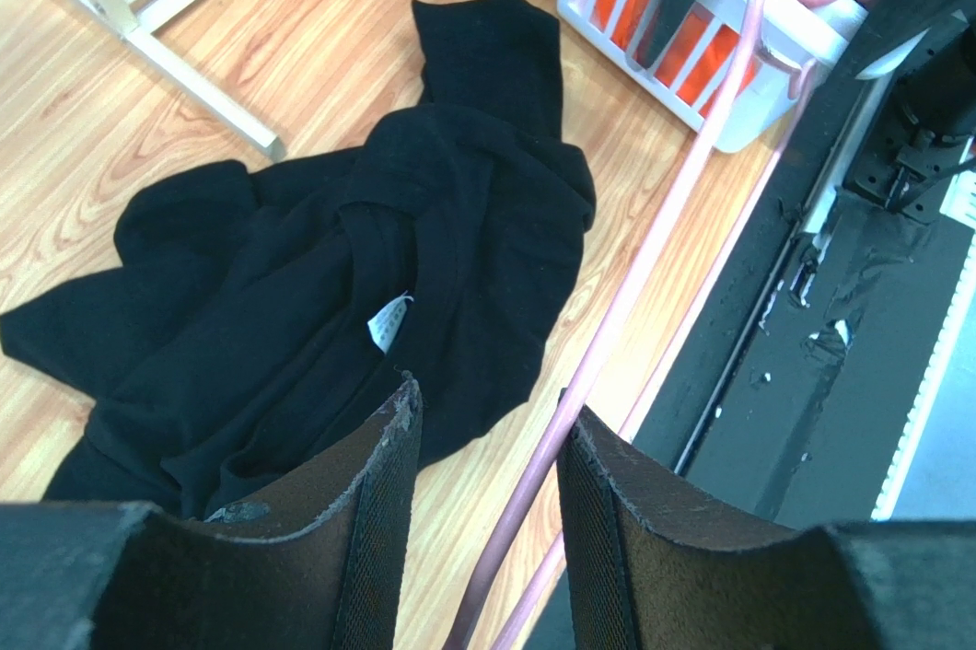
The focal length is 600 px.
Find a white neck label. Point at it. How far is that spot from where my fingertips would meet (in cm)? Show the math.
Where the fingertips would meet: at (488, 400), depth ≈ 14.9 cm
White neck label: at (389, 323), depth ≈ 31.2 cm
Forward = object depth - fingertip depth = 31.2 - 14.9 = 16.3 cm
Right of the fingertips ≈ -5.3 cm
Down from the fingertips ≈ -1.9 cm
Straight-line distance = √(forward² + right² + down²) = √(16.3² + (-5.3)² + (-1.9)²) = 17.2 cm
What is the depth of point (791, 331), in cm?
41.3
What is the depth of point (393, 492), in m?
0.099
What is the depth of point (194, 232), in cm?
36.7
